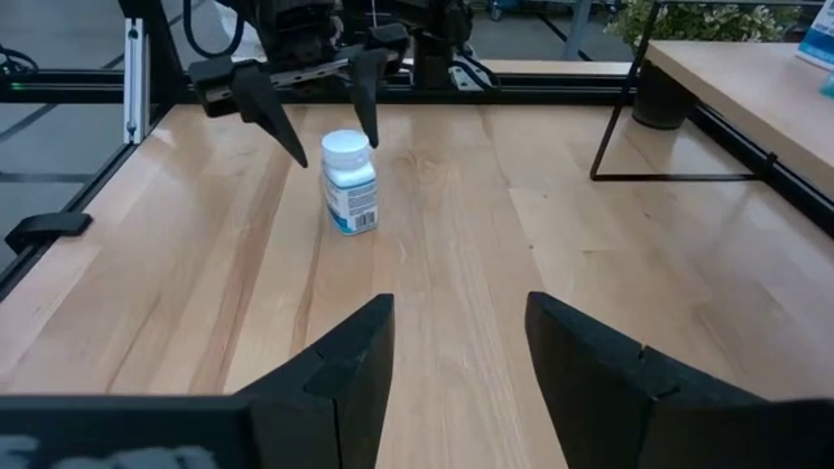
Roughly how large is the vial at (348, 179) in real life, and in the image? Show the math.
True size ≈ 9.3 cm
Edge pixels: (343, 129), (355, 234)
Size in the image = √((355 − 343)² + (234 − 129)²) = 106 px
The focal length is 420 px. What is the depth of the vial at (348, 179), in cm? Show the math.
Distance = focal length × true size ÷ size in the image = 420 × 9.3 ÷ 106 = 36.8 cm
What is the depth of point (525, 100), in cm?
60.5
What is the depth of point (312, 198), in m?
0.43
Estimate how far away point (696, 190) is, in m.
0.46
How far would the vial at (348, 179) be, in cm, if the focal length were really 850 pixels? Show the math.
Distance = focal length × true size ÷ size in the image = 850 × 9.3 ÷ 106 = 74.6 cm
